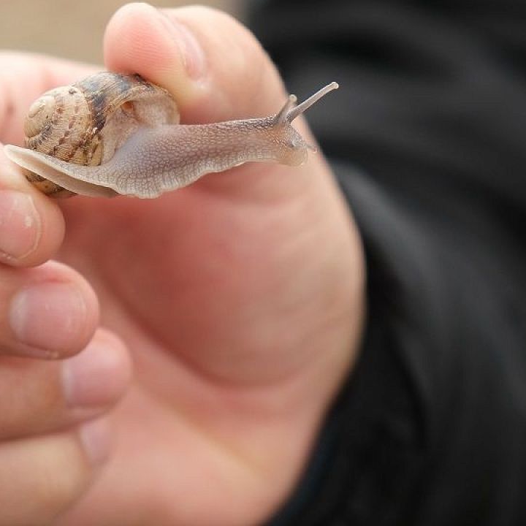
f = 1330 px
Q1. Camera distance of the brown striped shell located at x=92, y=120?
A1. roughly 0.222 m

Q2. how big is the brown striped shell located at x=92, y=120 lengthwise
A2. roughly 0.025 m

